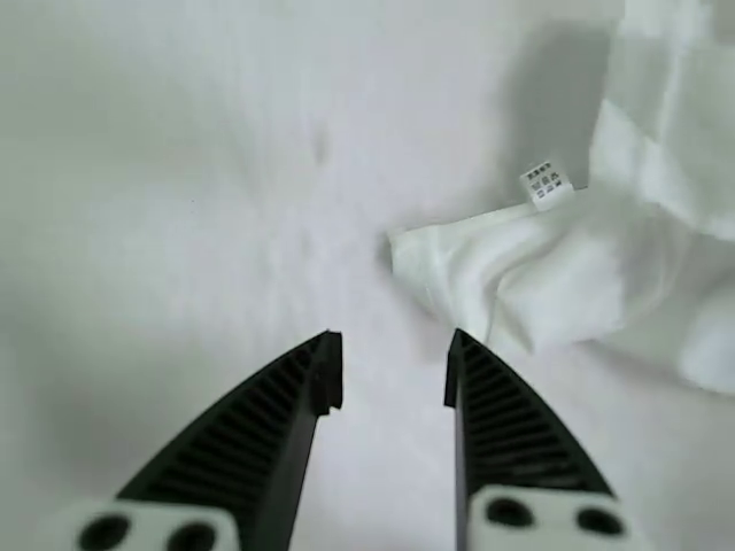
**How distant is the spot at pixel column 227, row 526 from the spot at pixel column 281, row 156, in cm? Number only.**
13

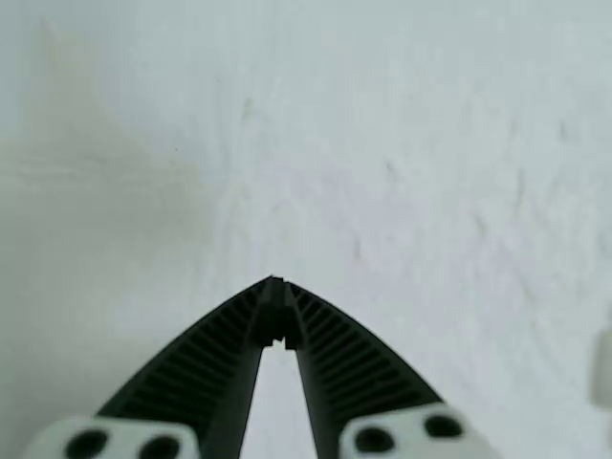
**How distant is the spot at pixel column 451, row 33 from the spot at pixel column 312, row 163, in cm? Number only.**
9

